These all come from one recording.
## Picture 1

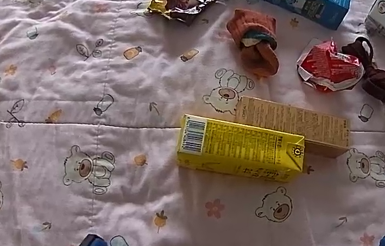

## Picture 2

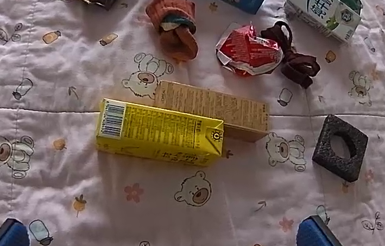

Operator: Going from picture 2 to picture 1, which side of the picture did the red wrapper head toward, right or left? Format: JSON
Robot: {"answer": "right"}
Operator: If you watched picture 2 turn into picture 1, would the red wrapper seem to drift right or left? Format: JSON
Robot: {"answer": "right"}
